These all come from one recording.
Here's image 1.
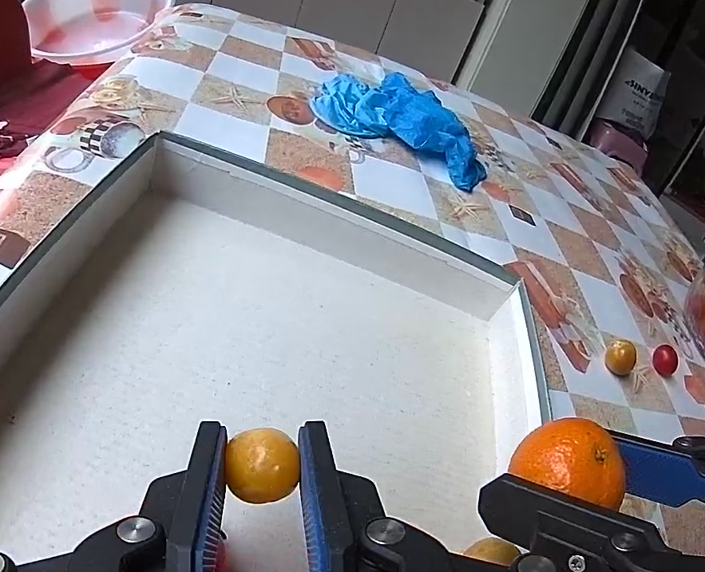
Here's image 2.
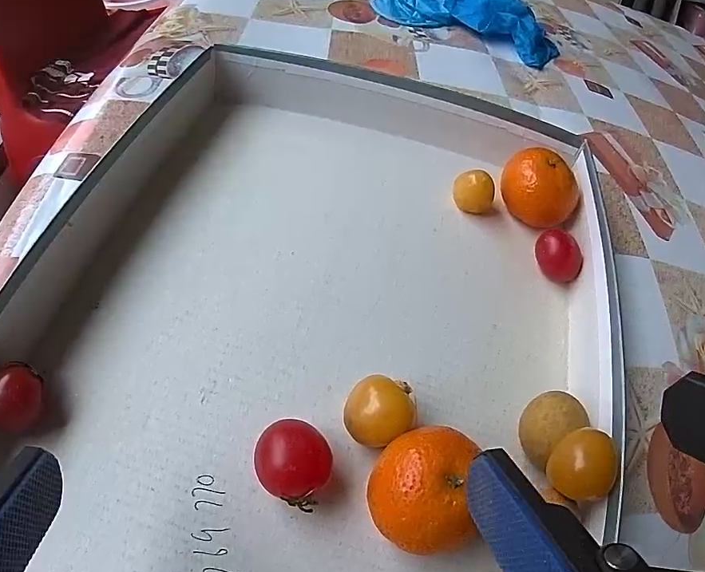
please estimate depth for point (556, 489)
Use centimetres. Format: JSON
{"answer_cm": 13.2}
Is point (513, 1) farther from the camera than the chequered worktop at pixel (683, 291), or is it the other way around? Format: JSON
{"answer": "point (513, 1)"}
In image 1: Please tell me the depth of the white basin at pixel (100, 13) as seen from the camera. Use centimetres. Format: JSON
{"answer_cm": 103.4}
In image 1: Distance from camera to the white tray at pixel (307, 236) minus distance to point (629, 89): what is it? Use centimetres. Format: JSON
{"answer_cm": -128.2}
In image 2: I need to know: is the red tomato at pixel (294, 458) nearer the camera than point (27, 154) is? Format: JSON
{"answer": true}
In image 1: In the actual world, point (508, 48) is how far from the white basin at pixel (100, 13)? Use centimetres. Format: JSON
{"answer_cm": 124.8}
